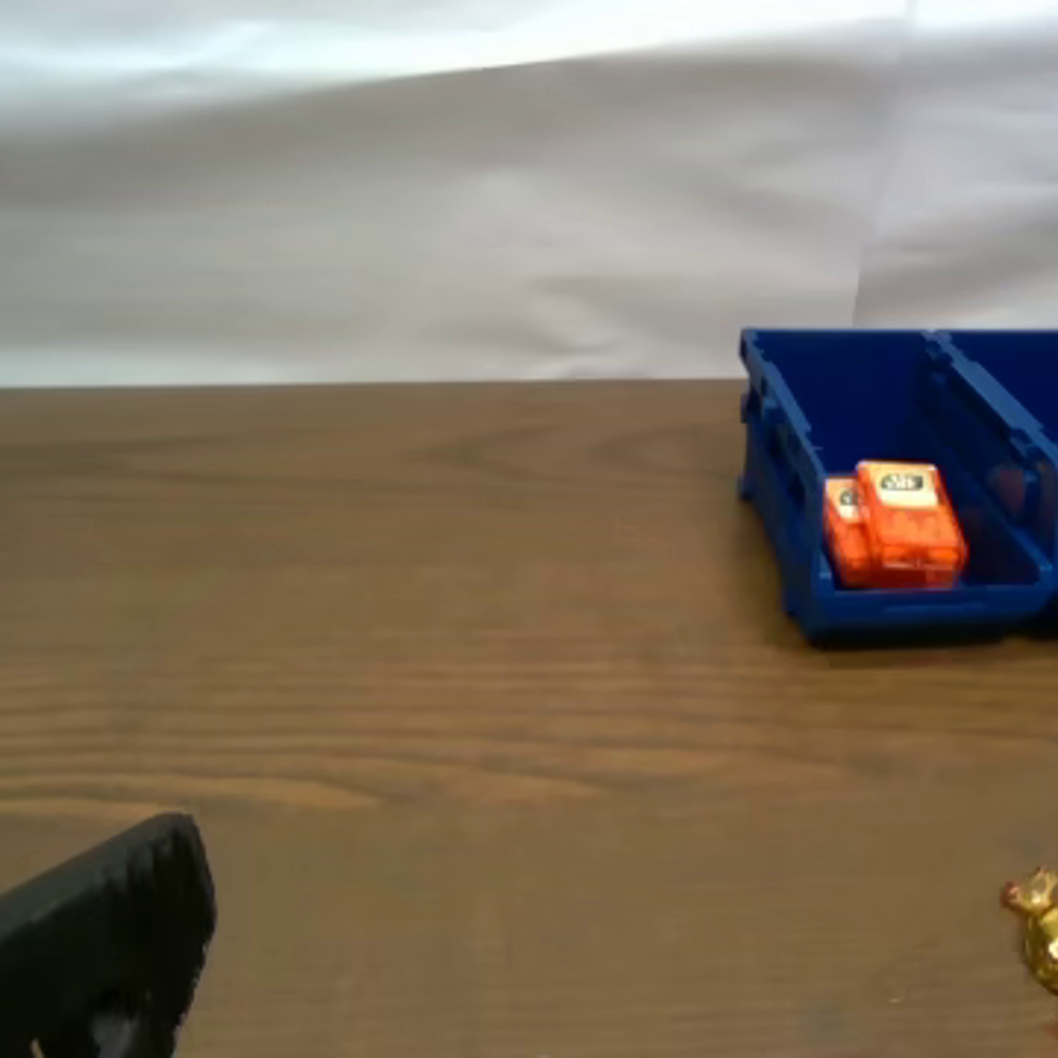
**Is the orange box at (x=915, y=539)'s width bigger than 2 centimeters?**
yes

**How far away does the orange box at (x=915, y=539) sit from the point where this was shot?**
383 millimeters

